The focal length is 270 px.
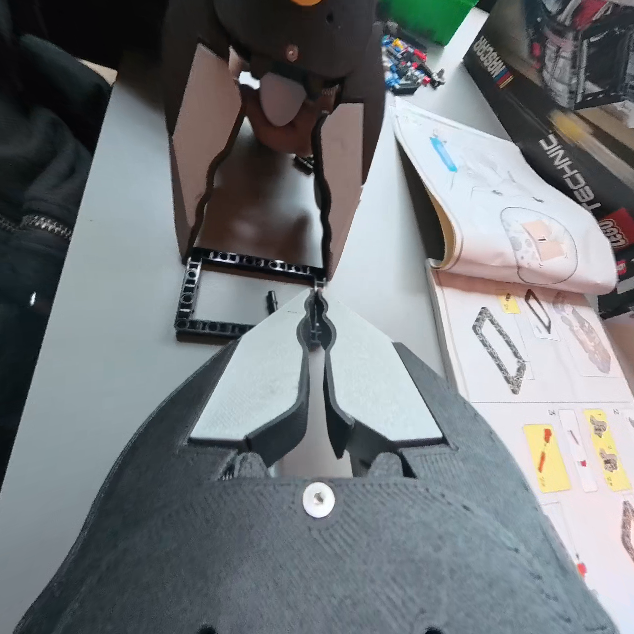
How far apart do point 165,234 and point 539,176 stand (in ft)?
1.461

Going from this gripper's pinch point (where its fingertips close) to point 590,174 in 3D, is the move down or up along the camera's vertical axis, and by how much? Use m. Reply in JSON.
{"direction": "up", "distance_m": 0.149}

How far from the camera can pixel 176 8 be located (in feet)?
0.374

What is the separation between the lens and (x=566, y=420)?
20.6cm

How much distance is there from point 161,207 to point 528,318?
1.002 ft

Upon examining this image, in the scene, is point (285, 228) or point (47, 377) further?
point (285, 228)

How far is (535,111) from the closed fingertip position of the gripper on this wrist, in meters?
0.424

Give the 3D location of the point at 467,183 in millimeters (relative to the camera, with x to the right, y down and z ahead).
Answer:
(147, -130, 260)

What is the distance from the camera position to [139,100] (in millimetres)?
206

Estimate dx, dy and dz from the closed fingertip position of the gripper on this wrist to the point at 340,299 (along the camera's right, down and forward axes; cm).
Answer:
(1.8, 0.1, 4.0)

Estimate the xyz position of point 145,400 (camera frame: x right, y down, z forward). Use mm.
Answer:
(-88, 42, 135)

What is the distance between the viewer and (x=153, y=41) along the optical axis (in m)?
0.222

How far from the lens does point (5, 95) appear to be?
16.3 cm

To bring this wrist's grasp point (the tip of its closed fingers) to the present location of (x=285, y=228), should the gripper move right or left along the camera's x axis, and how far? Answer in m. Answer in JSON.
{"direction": "left", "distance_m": 0.023}

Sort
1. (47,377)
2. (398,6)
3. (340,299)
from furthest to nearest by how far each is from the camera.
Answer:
1. (398,6)
2. (340,299)
3. (47,377)

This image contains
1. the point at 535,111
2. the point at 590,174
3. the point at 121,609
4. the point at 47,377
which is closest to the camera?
the point at 121,609

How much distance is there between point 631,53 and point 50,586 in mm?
519

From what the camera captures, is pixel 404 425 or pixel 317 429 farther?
pixel 317 429

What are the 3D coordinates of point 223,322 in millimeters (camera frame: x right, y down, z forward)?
(-55, 3, 156)

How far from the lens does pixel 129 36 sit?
0.706 ft

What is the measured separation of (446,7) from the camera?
0.379m

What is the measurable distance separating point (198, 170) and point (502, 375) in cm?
24.6

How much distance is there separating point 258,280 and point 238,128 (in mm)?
84

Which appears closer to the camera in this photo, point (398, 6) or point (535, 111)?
point (535, 111)

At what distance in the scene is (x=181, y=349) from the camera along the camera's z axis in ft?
0.490

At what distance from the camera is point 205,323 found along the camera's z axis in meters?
0.154
